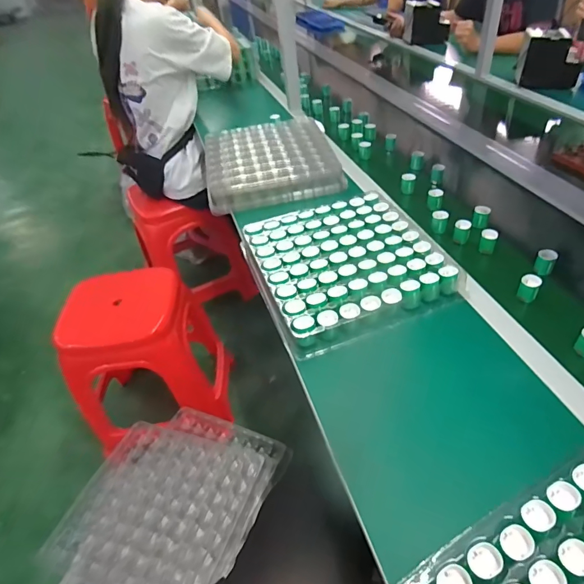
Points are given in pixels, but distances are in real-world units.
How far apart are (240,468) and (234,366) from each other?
0.630 meters

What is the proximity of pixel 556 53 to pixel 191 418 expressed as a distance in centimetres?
158.0

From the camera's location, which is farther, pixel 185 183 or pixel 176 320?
pixel 185 183

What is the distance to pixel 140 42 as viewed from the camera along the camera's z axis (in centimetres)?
125.2

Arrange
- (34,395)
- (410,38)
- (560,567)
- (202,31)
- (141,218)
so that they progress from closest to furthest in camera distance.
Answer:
(560,567)
(202,31)
(34,395)
(141,218)
(410,38)

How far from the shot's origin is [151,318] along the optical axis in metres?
1.197

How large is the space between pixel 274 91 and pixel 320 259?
118.4cm

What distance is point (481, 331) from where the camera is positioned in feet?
1.940

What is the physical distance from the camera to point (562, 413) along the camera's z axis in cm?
47.0

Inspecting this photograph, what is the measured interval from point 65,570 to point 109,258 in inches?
64.41

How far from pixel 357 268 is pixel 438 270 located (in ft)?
0.441

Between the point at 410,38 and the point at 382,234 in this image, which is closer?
the point at 382,234

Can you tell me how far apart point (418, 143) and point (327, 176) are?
128.8 centimetres

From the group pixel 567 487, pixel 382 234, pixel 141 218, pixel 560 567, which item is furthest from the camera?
pixel 141 218

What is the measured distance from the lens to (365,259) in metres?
0.693

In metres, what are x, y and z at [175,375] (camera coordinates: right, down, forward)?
(-0.309, 0.233, 1.155)

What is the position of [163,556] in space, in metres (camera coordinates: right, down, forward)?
(-0.238, 0.503, 0.777)

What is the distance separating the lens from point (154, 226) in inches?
63.04

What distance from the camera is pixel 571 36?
126.1cm

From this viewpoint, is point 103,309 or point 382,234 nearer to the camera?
point 382,234

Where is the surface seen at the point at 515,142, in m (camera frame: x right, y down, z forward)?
(0.849, -0.560, 1.486)

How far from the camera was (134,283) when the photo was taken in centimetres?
120.6

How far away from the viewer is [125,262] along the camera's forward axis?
2241 mm
